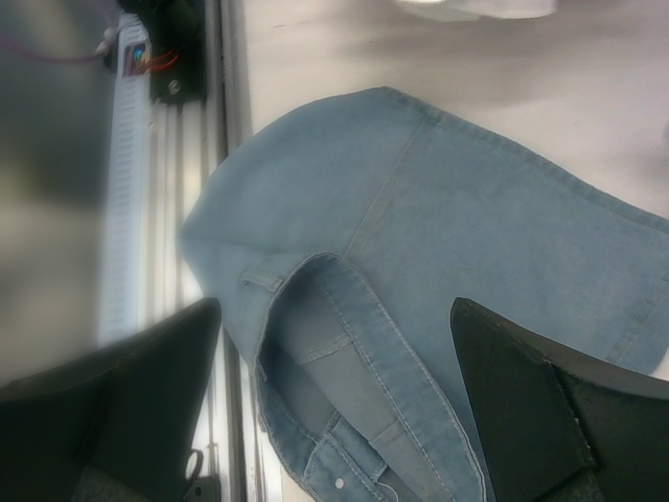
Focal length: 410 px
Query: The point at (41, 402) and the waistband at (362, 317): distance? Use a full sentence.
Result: The estimated distance from the waistband at (362, 317) to the point at (41, 402) is 33.4 cm.
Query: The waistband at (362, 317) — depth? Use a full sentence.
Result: The camera's distance to the waistband at (362, 317) comes out to 38.7 cm.
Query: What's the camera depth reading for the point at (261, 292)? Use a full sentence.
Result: The estimated depth of the point at (261, 292) from the camera is 33.1 cm.
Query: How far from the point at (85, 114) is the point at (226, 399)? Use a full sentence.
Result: The 3D distance between the point at (226, 399) and the point at (85, 114) comes to 39.4 cm.
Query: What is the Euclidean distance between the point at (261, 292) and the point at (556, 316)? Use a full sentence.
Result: The vector from the point at (261, 292) to the point at (556, 316) has a length of 26.6 cm.
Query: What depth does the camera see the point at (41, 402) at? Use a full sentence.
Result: Seen from the camera, the point at (41, 402) lies at a depth of 6.2 cm.
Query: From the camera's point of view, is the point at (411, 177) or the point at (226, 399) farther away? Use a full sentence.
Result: Of the point at (226, 399) and the point at (411, 177), the one with the larger depth is the point at (411, 177).
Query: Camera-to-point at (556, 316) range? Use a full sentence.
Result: Looking through the camera, the point at (556, 316) is about 37.1 cm away.
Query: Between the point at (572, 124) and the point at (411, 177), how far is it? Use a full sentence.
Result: The segment joining the point at (411, 177) and the point at (572, 124) has a length of 18.6 cm.
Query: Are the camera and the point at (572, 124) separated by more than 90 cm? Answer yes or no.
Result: No.
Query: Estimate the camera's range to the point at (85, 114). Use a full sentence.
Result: The camera depth at the point at (85, 114) is 50.3 cm.
